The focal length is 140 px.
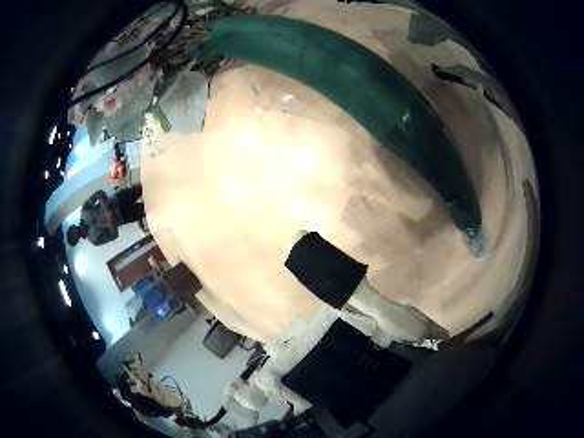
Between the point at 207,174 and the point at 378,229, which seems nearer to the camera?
the point at 378,229

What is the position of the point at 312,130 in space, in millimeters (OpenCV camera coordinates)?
(17, -56, 80)

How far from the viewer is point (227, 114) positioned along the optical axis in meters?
0.100

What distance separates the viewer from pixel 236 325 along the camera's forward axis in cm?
44.0

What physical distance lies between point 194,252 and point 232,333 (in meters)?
2.269

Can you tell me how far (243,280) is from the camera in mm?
204

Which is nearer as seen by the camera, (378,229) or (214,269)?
(378,229)

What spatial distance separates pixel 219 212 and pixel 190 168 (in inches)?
2.95

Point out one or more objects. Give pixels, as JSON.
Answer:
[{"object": "dark block", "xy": [329, 271]}, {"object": "bouquet", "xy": [183, 103]}]

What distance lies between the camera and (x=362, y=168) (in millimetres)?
77

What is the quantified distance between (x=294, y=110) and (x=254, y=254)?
15.0cm

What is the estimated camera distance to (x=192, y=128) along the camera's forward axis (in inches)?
4.37

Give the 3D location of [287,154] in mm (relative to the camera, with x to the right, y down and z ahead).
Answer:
(0, -45, 95)

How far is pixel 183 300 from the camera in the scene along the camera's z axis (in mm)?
307

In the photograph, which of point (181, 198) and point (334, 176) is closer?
point (334, 176)

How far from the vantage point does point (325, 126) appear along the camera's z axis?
0.076m

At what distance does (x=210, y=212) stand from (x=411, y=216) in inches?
8.18

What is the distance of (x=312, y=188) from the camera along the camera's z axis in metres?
0.097
